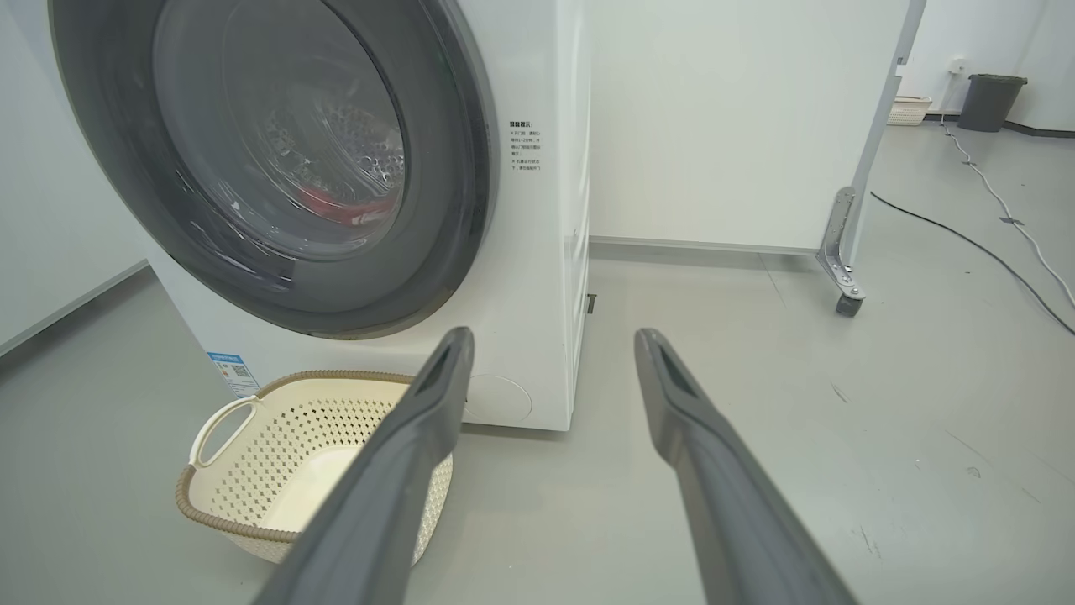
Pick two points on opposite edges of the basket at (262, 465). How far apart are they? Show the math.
Real size ≈ 21.8 cm
Edge pixels: (216, 529), (332, 371)
Size in pixels = √((332 - 216)² + (529 - 371)²) = 196 px
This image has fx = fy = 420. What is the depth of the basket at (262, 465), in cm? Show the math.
Distance from the camera = focal length × real size / size in pixels = 420 × 21.8 / 196 = 46.7 cm
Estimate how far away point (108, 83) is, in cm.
39.2
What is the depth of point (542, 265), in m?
0.443
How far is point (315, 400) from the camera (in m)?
0.580
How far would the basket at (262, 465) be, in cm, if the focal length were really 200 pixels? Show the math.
Distance from the camera = focal length × real size / size in pixels = 200 × 21.8 / 196 = 22.2 cm
